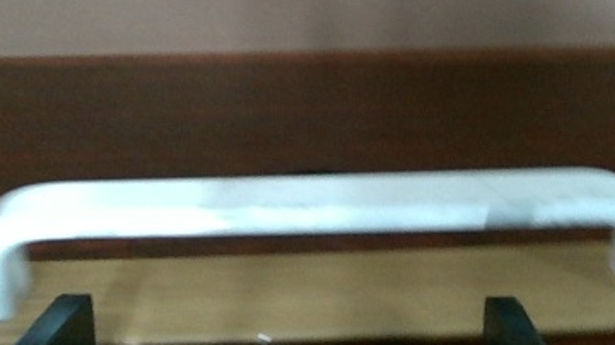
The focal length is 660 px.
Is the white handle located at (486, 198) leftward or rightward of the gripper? right
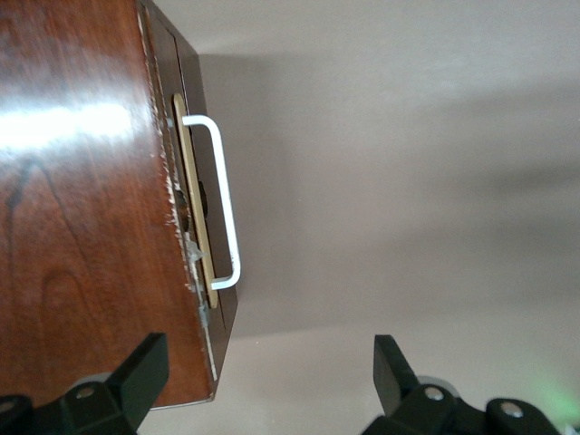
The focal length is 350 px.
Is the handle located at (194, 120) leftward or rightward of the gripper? left
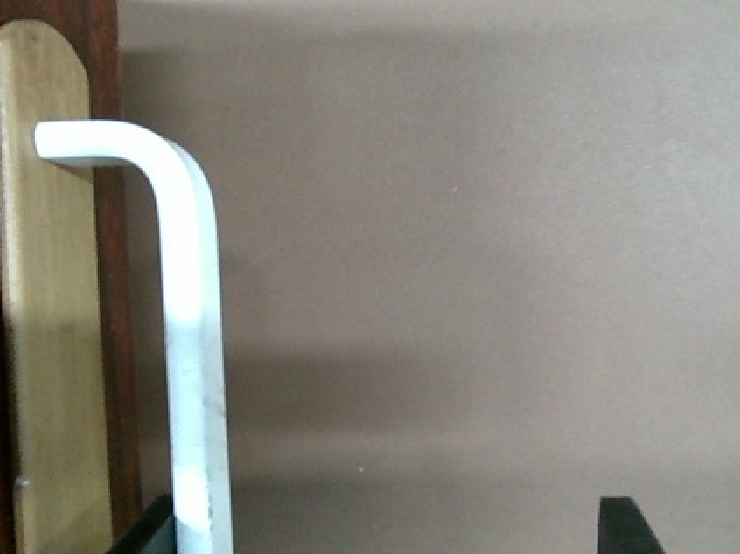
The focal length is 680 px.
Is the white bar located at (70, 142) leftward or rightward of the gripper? left
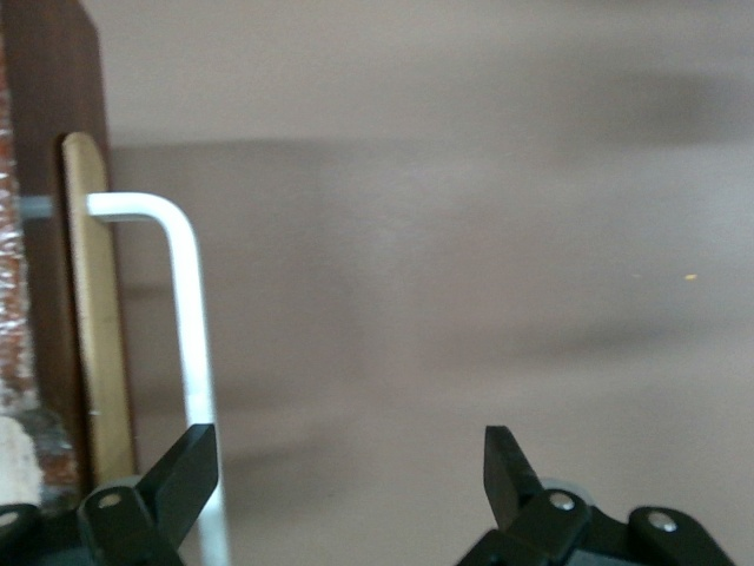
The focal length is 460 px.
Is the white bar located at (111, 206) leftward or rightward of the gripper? left
